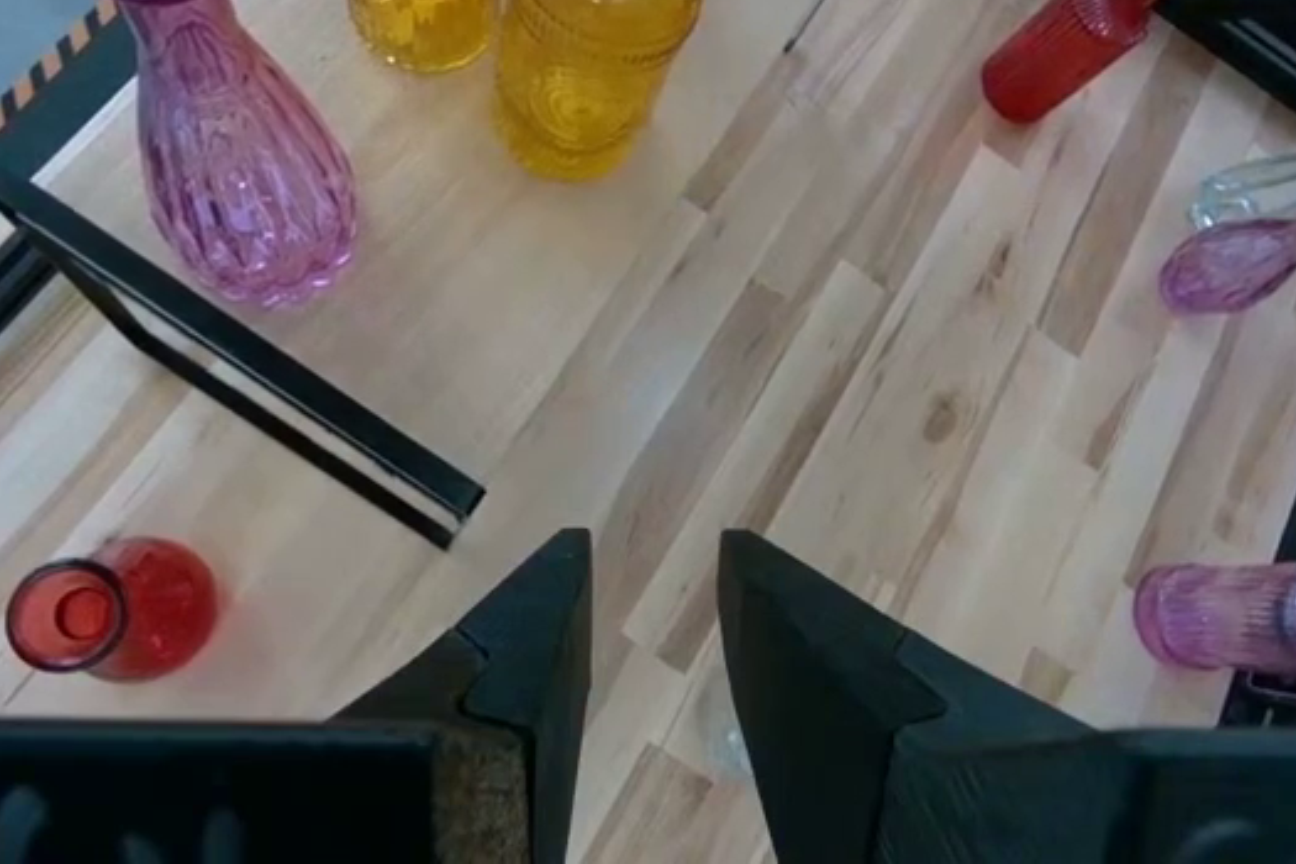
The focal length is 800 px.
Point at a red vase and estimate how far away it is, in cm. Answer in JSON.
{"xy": [112, 608], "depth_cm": 31.3}
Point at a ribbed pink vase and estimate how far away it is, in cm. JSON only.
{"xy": [245, 159], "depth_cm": 23.7}
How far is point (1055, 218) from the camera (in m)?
0.563
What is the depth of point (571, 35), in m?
0.268
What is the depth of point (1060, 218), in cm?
56.4
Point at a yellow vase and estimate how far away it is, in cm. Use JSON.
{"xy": [596, 28], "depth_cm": 26.5}
